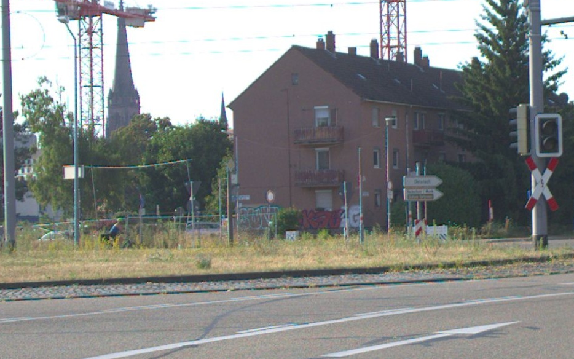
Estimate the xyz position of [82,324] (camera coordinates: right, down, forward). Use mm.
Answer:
(-2397, 1692, 24724)

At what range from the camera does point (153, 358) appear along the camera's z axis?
2021 cm

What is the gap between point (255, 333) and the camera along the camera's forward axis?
23321mm

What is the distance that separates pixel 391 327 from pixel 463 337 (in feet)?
5.25

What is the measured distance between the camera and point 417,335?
2276 cm

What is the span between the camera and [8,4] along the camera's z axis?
61089mm

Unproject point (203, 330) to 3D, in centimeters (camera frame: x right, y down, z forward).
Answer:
(-94, 169, 2372)

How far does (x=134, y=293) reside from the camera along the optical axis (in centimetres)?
3095

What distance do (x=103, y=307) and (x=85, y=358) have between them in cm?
808

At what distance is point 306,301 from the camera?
2895 centimetres

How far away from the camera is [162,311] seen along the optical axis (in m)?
27.0

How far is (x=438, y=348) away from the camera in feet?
68.0

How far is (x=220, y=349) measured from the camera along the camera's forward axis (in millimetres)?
21011

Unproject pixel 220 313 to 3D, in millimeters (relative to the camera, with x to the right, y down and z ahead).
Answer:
(-846, 1690, 26667)
